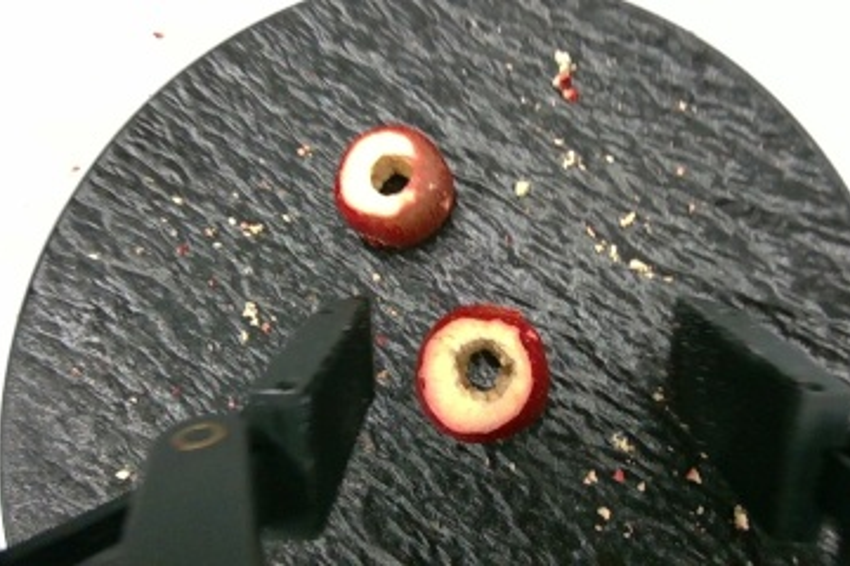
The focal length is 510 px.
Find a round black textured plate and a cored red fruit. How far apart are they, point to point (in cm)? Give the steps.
Round black textured plate: pixel (695, 156), depth ≈ 12.6 cm
Cored red fruit: pixel (478, 411), depth ≈ 11.0 cm
Gap in the image plane ≈ 8.0 cm
Depth gap = 12.6 − 11.0 = 1.6 cm
Total distance = √(gap in the image plane² + depth gap²) = √(8.0² + 1.6²) = 8.2 cm
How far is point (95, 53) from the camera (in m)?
0.174
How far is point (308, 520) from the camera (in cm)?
6.8
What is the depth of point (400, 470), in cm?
12.8
